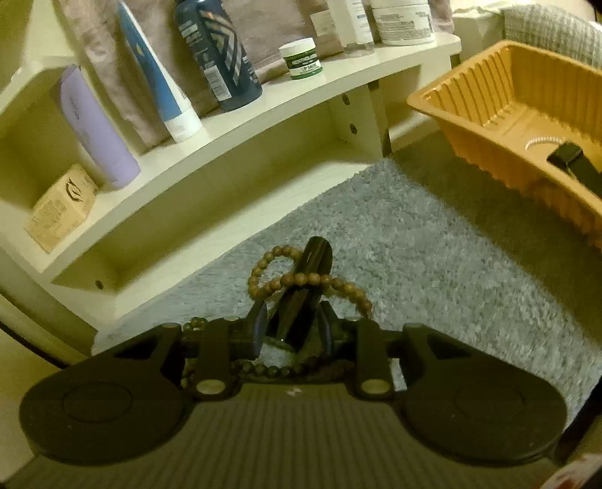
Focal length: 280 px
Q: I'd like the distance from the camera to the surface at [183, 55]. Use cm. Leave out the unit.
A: 18.2
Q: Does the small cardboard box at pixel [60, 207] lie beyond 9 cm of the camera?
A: Yes.
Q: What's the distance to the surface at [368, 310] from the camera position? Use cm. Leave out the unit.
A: 15.6
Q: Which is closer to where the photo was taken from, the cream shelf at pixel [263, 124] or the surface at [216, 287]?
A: cream shelf at pixel [263, 124]
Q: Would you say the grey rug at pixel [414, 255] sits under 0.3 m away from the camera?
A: Yes.
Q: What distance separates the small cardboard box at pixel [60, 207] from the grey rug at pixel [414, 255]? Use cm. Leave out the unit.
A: 27.0
